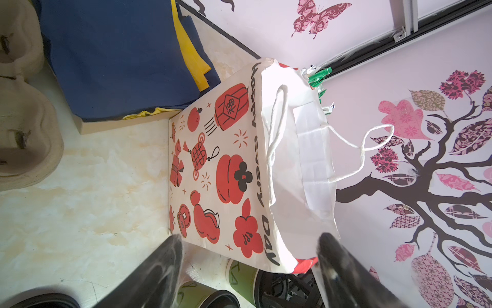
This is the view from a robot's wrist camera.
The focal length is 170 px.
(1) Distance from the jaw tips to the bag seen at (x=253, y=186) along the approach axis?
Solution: It's 0.079 m.
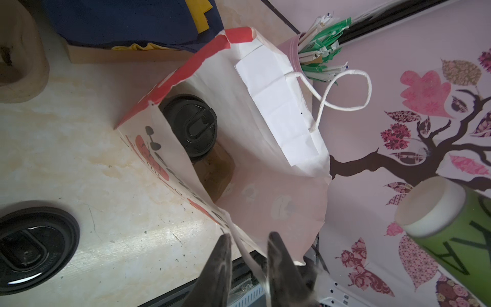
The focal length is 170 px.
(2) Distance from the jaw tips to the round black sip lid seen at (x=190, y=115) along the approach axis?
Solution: It's 0.156 m.
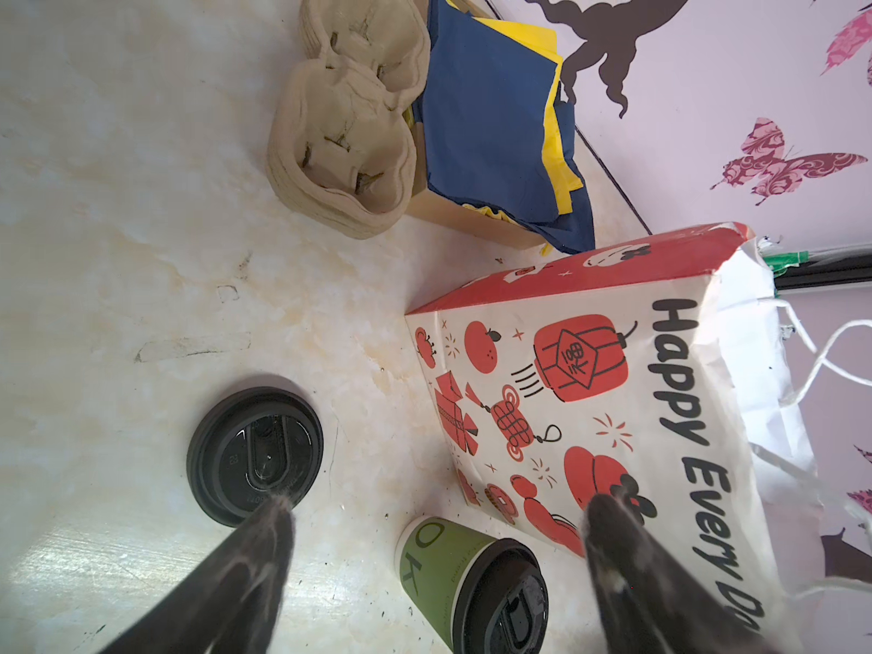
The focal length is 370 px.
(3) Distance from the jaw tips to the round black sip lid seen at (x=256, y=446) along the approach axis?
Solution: It's 0.126 m.
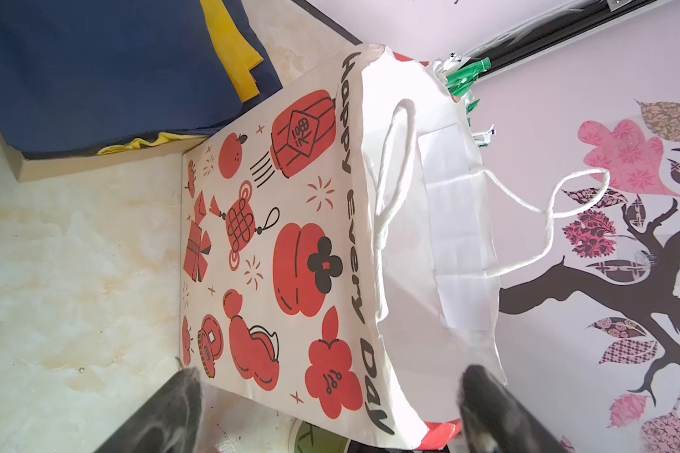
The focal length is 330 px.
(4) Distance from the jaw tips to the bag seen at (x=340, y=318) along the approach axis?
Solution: It's 0.068 m.
